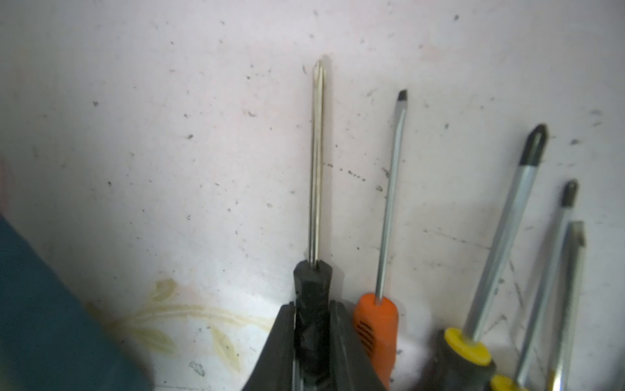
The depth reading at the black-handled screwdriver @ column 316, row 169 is 87 millimetres.
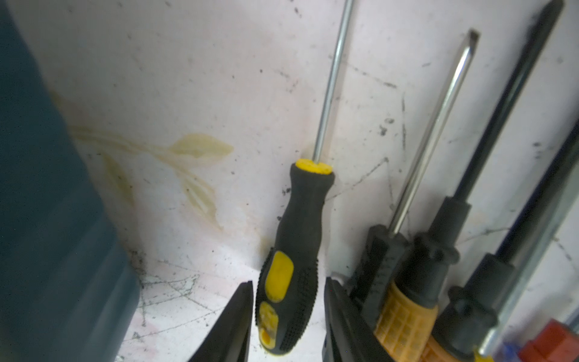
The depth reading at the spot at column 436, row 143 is 79 millimetres.
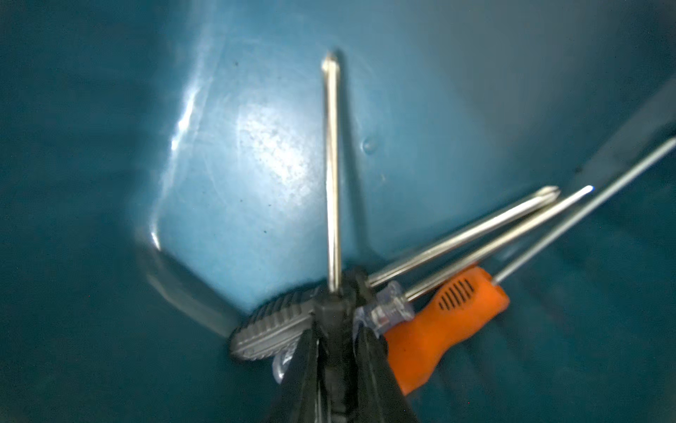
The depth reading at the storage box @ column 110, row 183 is 77 millimetres.
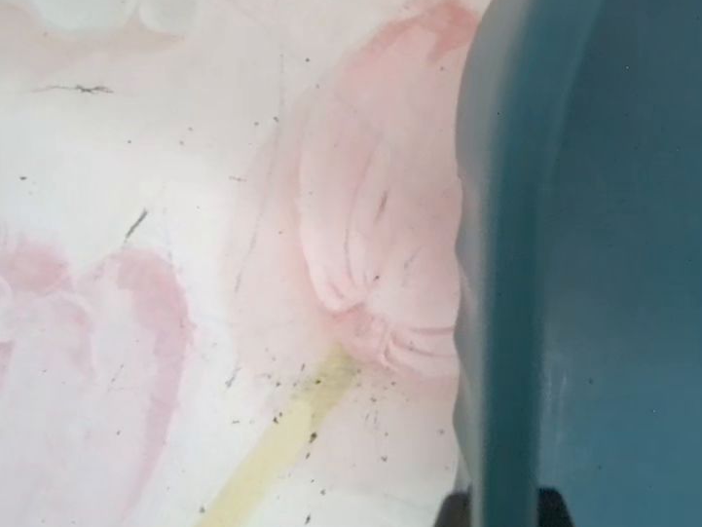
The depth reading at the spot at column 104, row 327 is 209 millimetres.
